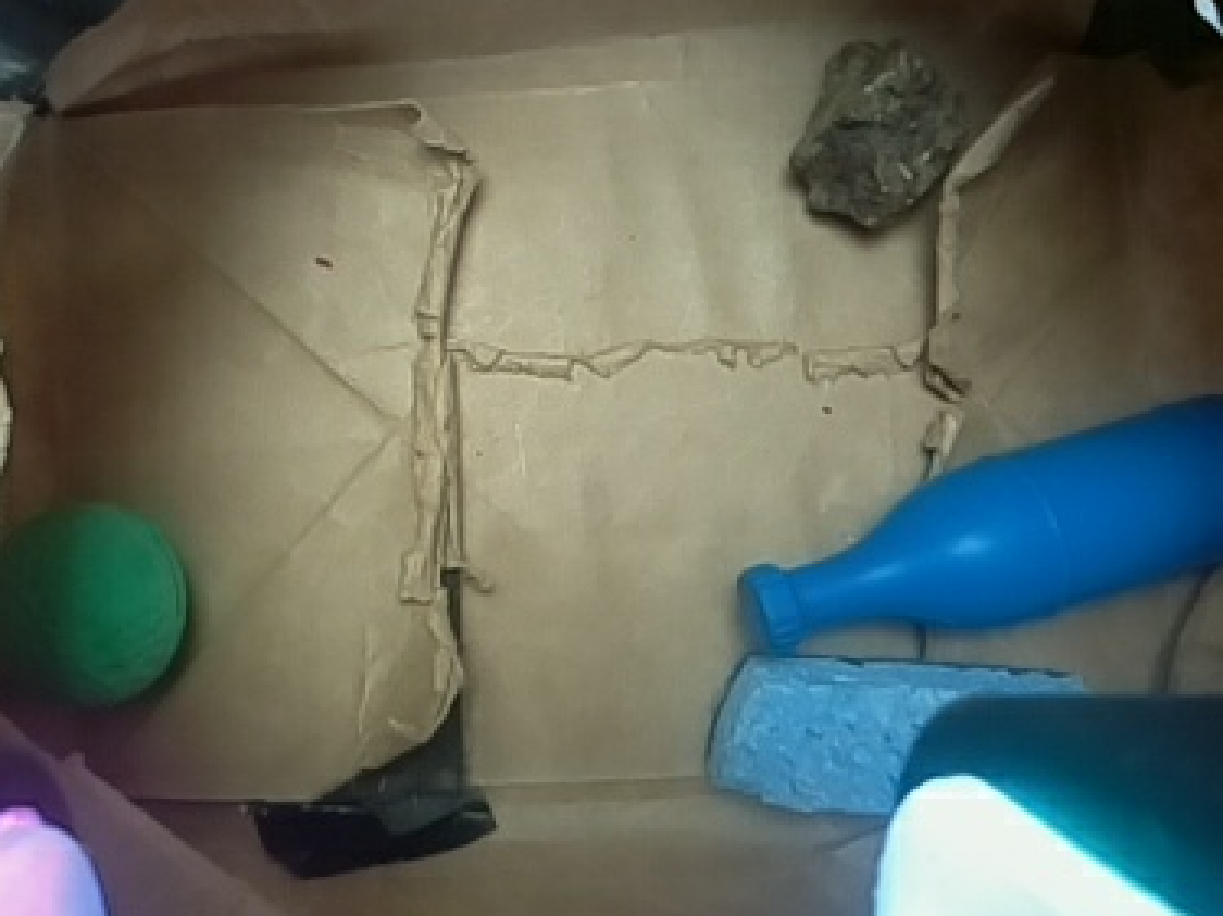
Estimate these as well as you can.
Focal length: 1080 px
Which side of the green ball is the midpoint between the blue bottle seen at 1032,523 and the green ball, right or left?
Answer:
right
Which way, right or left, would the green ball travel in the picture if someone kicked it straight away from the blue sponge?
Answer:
left
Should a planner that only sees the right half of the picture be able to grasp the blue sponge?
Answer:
yes
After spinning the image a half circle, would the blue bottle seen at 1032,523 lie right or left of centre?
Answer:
left
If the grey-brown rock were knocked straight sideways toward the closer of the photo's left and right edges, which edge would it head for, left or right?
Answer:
right
